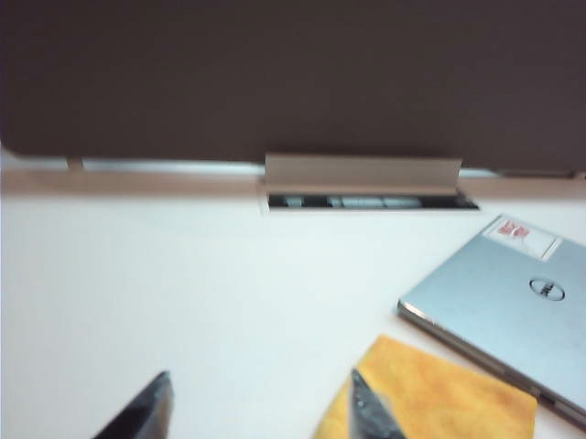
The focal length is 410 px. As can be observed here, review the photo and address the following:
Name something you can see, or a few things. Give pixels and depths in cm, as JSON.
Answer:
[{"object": "laptop", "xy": [517, 306], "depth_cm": 47.5}, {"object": "yellow rag", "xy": [439, 394], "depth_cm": 36.3}]

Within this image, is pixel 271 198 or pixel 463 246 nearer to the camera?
pixel 463 246

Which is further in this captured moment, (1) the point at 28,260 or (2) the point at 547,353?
(1) the point at 28,260

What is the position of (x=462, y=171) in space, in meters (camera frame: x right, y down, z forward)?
(0.342, -0.104, 0.880)

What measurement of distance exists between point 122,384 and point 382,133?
0.578 metres

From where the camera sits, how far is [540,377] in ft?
1.274

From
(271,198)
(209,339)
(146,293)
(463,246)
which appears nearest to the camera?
(209,339)

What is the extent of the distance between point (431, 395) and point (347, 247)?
255 millimetres

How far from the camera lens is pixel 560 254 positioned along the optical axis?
585 millimetres

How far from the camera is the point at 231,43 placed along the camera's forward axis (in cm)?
62.7

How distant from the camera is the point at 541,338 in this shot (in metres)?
0.433

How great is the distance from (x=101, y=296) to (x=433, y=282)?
1.242ft

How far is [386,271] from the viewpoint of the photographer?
1.788ft

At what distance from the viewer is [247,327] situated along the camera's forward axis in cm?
43.3

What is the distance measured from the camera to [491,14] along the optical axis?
2.148 ft

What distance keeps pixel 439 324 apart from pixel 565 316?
153mm

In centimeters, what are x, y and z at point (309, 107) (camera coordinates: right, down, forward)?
(1.6, -19.2, 70.5)

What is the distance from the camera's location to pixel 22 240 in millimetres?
527
